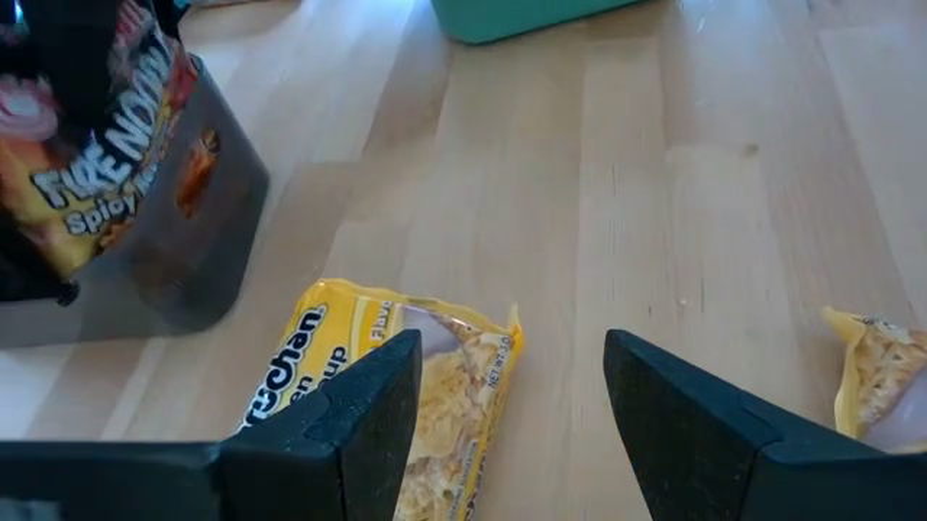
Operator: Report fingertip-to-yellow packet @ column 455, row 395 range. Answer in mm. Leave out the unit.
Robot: 87
